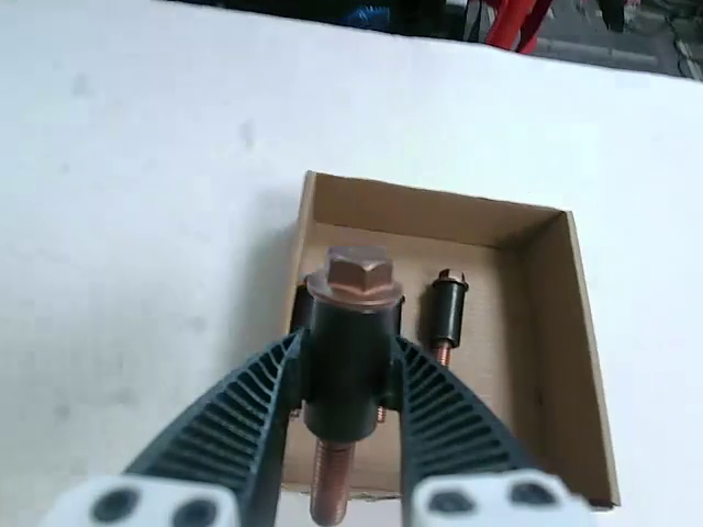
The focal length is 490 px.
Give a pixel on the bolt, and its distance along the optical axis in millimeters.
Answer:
(354, 275), 115 millimeters

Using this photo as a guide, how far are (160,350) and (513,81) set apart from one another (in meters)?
0.316

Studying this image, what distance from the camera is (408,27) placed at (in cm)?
66.2

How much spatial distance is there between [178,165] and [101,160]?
43 mm

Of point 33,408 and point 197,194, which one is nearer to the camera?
point 33,408

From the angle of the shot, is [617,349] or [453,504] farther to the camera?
[617,349]

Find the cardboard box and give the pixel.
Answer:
(549, 318)

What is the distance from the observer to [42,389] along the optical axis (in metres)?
0.234

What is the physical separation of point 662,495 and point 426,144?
0.806 feet

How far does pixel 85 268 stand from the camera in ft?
0.864

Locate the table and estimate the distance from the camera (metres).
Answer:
(132, 220), 0.280 metres

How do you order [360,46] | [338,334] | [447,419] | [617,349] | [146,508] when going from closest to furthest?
[146,508], [447,419], [338,334], [617,349], [360,46]

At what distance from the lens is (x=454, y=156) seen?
339 mm

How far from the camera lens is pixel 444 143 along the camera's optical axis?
34.3cm

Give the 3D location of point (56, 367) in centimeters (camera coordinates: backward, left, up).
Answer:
(-23.9, 14.7, -5.0)

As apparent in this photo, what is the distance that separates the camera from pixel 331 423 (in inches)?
5.00

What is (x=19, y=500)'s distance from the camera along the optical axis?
21.3 cm

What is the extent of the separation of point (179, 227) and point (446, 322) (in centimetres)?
15.9

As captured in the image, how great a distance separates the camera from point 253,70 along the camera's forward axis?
346 mm

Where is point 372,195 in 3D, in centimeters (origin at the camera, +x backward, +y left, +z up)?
(-26.8, -0.6, 3.7)
